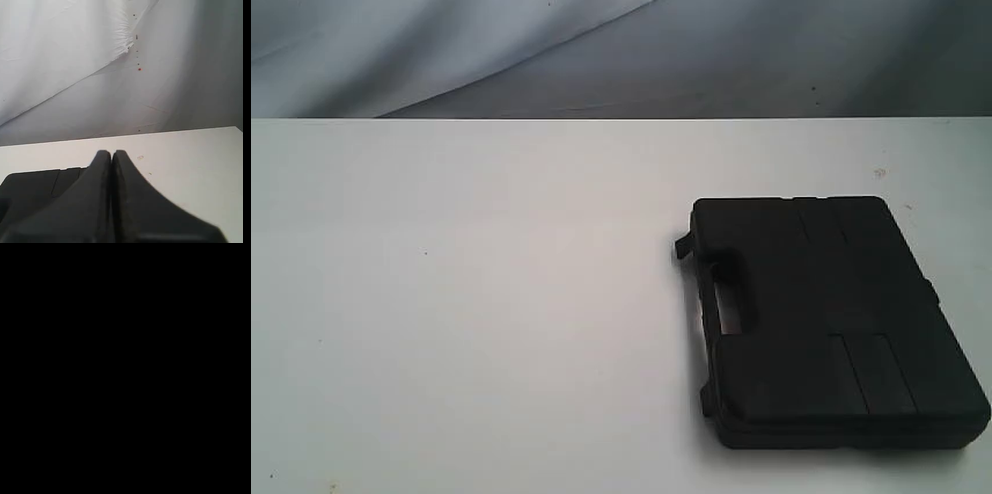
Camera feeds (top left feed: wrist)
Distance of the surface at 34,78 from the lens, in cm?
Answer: 88.2 centimeters from the camera.
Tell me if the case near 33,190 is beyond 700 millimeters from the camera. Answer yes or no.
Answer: no
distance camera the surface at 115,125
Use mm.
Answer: Roughly 980 millimeters from the viewpoint.
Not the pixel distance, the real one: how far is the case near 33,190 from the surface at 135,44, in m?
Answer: ~0.622 meters
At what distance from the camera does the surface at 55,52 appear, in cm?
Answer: Maybe 85.0 centimeters.
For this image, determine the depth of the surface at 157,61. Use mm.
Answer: I'd estimate 895 millimeters.
